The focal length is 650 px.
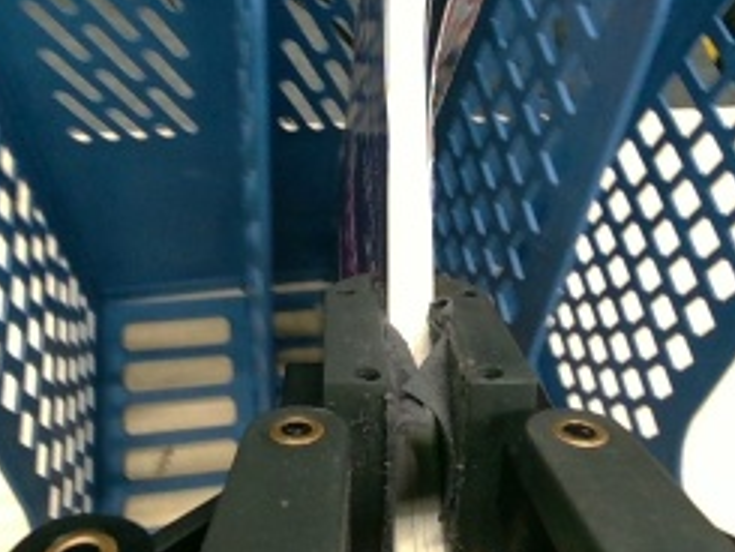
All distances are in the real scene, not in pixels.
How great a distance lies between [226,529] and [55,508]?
0.724 ft

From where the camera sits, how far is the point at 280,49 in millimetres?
236

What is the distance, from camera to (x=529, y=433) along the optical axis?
0.073 m

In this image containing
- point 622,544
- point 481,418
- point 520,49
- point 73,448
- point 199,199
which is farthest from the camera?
point 199,199

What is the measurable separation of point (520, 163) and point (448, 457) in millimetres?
144

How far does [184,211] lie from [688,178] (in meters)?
0.218

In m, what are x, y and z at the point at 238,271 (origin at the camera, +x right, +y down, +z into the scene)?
(-0.074, -0.002, 0.371)

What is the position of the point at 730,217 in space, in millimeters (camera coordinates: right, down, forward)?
(128, -20, 234)

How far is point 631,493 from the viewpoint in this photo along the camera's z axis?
2.49 inches

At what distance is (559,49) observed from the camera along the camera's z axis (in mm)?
178

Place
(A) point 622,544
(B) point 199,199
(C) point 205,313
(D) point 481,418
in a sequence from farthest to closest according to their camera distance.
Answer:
(C) point 205,313 → (B) point 199,199 → (D) point 481,418 → (A) point 622,544

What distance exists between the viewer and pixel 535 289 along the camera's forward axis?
0.662 feet

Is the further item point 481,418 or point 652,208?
point 652,208

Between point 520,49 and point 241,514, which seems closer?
point 241,514

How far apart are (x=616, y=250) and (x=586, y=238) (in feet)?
0.106

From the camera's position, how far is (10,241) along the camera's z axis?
0.713ft

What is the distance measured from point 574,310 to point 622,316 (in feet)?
0.143

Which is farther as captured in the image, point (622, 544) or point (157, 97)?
point (157, 97)

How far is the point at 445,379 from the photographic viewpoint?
9.0 cm

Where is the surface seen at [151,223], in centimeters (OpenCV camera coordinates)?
(-10.5, -2.5, 31.4)

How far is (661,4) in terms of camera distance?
5.39 inches

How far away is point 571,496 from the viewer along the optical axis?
0.063 m

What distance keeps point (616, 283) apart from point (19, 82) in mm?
268
